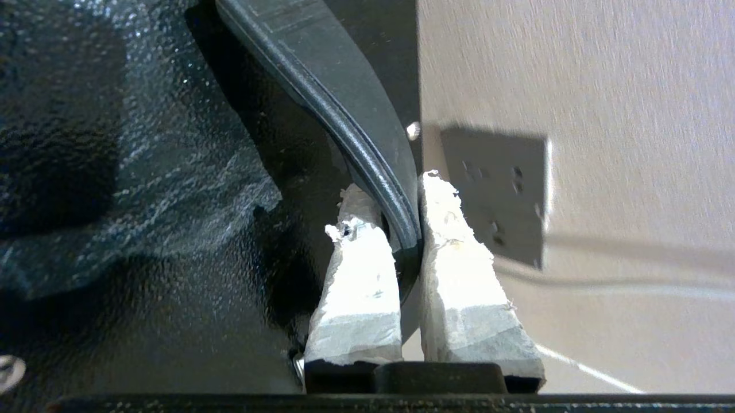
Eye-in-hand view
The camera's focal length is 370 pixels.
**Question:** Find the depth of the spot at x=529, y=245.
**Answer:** approximately 37.7 centimeters

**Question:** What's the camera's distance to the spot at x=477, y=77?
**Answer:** approximately 27.0 centimeters

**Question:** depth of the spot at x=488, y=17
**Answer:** approximately 23.5 centimeters

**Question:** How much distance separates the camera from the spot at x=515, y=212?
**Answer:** approximately 35.1 centimeters

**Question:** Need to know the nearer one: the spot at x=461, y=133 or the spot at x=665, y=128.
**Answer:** the spot at x=665, y=128

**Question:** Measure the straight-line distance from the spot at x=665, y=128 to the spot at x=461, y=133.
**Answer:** approximately 13.7 centimeters

